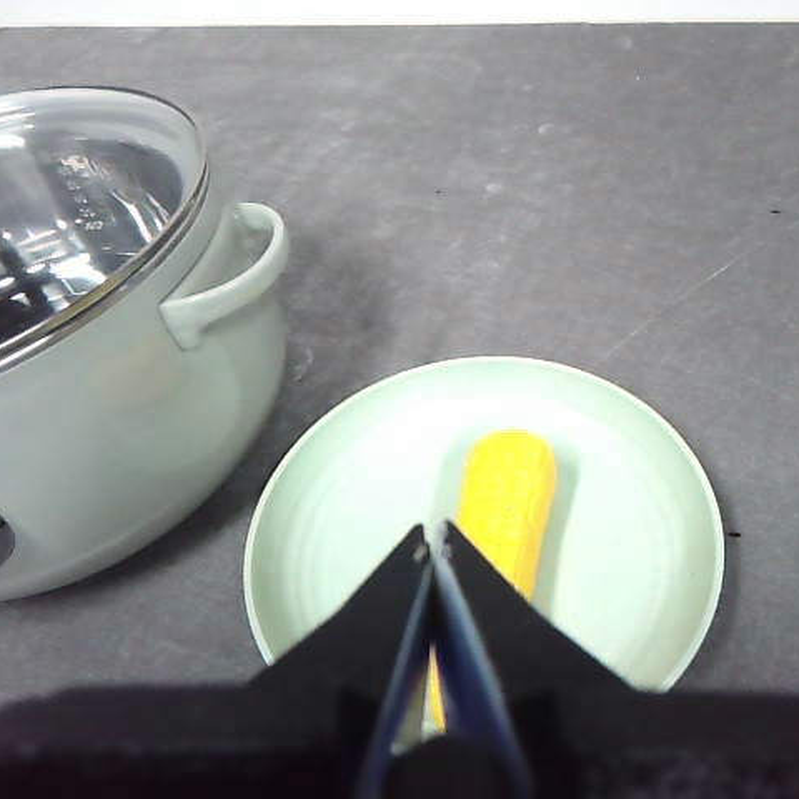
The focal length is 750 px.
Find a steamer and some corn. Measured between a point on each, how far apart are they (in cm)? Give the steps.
Steamer: pixel (107, 418), depth ≈ 29.3 cm
Corn: pixel (508, 501), depth ≈ 30.6 cm
Gap in the image plane ≈ 16.1 cm
Depth gap = 30.6 − 29.3 = 1.3 cm
Total distance = √(gap in the image plane² + depth gap²) = √(16.1² + 1.3²) = 16.2 cm
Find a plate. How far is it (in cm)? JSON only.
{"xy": [340, 501], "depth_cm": 36.2}
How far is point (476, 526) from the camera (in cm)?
30.2
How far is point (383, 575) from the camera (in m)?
0.107
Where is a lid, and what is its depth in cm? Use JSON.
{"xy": [24, 218], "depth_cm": 41.9}
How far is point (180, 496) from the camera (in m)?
0.338
